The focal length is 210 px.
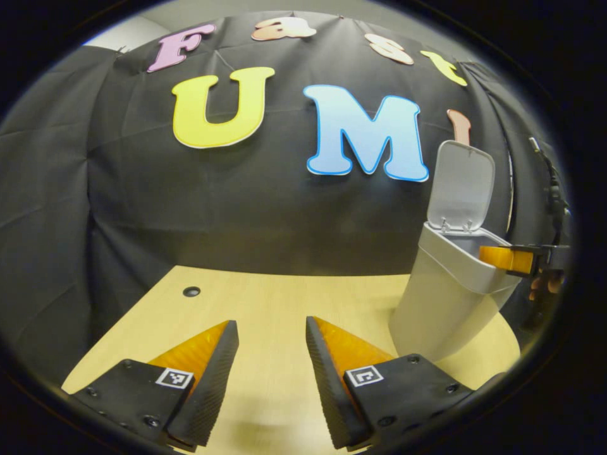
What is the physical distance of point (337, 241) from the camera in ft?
2.12

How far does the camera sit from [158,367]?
5.2 cm

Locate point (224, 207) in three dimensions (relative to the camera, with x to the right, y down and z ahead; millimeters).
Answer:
(-245, -72, 591)

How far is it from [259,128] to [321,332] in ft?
1.93

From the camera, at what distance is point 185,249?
2.079 feet

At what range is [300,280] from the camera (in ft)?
2.24

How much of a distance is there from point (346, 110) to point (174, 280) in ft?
2.83

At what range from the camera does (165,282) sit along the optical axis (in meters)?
0.58

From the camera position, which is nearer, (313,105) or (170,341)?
(170,341)

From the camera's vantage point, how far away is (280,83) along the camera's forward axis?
0.47 metres

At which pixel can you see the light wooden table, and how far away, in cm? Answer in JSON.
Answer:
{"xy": [257, 297], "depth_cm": 57.9}

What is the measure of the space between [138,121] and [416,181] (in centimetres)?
99.9

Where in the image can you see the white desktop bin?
[453,297]

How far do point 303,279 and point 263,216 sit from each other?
29.0cm

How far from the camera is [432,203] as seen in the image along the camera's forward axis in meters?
0.36

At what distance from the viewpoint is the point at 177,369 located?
0.06m

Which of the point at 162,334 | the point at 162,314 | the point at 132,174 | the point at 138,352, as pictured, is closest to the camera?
the point at 138,352

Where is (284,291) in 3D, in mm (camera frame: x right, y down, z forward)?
(-57, 234, 618)
